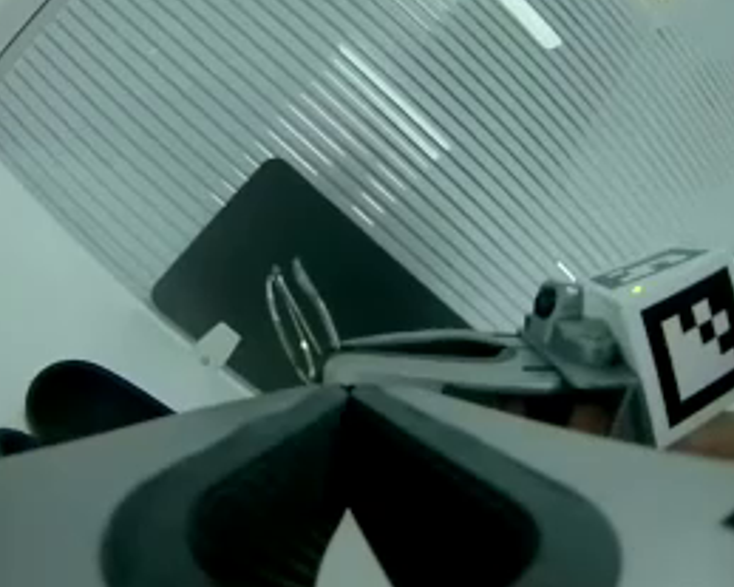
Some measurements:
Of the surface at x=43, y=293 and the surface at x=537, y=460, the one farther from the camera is the surface at x=43, y=293.
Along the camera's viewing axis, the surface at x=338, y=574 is 0.383 meters out.
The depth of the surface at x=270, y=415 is 0.095 meters.
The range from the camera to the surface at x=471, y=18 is 0.496 meters.
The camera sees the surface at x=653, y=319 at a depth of 0.159 meters.
